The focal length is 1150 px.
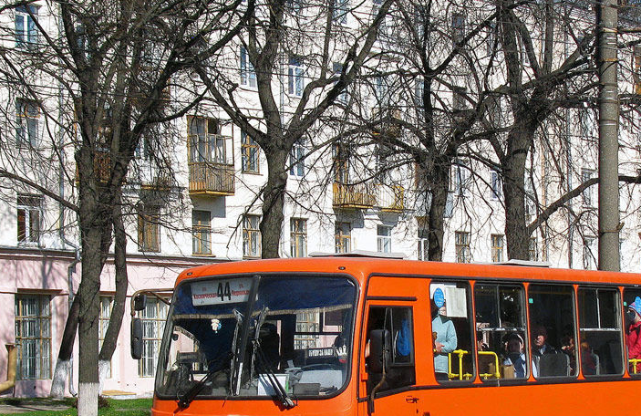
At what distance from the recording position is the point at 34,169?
19073 millimetres

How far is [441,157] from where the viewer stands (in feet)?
69.2

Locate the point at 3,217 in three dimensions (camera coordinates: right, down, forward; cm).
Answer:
(-1073, 34, 3939)

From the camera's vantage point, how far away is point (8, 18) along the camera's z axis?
1286 inches

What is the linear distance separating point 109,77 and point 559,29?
907 centimetres

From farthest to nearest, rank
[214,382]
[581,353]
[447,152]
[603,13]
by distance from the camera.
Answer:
[447,152], [603,13], [581,353], [214,382]

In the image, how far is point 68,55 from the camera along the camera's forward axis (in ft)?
59.6

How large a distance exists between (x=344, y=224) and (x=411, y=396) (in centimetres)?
3674

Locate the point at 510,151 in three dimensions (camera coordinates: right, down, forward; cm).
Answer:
(372, -110, 2245)

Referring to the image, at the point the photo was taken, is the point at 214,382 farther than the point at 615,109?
No

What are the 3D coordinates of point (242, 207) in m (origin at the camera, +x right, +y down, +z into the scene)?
(-3.05, -0.01, 45.44)

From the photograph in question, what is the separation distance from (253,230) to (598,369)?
1180 inches

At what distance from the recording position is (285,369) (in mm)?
11121

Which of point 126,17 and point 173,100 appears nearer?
point 126,17

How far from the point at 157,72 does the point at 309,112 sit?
9.02 feet

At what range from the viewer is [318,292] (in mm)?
11347

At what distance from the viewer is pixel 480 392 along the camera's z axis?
12.5 metres

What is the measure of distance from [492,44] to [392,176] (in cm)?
369

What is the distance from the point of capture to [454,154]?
21.1 meters

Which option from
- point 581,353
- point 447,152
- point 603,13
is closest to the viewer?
point 581,353

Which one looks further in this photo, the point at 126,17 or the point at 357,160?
the point at 357,160

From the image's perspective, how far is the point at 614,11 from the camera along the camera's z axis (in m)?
17.9

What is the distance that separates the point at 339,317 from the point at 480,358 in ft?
7.45
